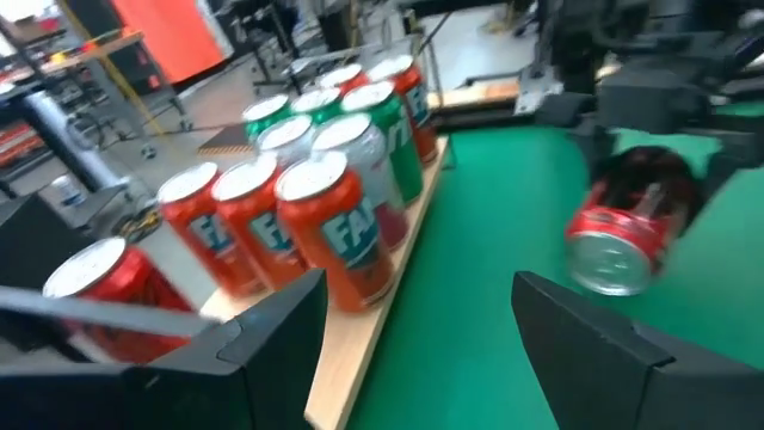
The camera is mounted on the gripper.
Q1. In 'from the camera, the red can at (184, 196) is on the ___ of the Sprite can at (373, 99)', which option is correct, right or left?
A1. Left

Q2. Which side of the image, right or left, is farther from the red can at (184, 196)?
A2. Right

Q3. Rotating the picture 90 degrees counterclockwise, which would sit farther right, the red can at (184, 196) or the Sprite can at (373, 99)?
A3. The red can

